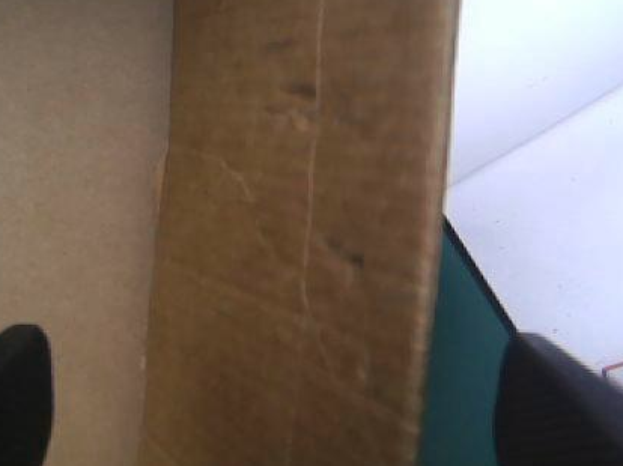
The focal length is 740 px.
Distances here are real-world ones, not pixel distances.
The spot at [569, 104] and the spot at [599, 11] sit about 2.8 centimetres from each other.
From the spot at [18, 388] to the spot at [0, 230] it is 11.8 centimetres.
Comparing the spot at [569, 104] with the spot at [18, 388], the nearer to the camera is the spot at [18, 388].
Along the camera's viewing axis, the spot at [35, 20] is 20.5 centimetres out.
